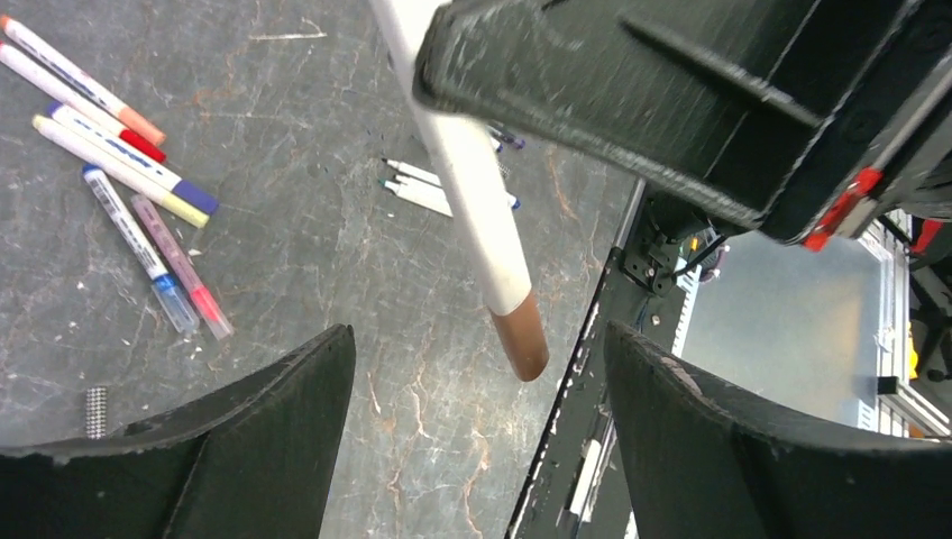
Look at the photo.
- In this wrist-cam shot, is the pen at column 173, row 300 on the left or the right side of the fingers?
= left
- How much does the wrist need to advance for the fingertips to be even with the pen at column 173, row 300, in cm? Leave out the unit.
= 12.0
